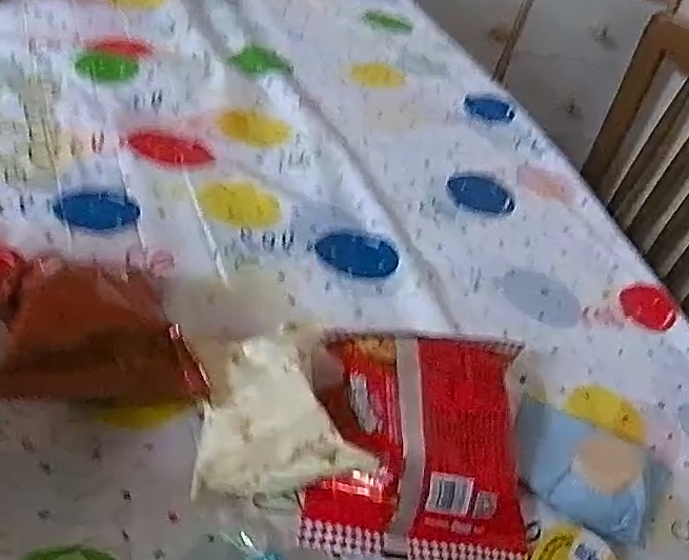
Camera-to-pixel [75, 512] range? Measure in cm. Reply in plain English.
The image puts pixel [75, 512] at a depth of 27.0 cm.

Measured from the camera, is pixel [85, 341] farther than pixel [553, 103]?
no

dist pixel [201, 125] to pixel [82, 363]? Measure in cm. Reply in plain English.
Measured in 3D, the distance from pixel [201, 125] to pixel [82, 363] is 24.6 cm.

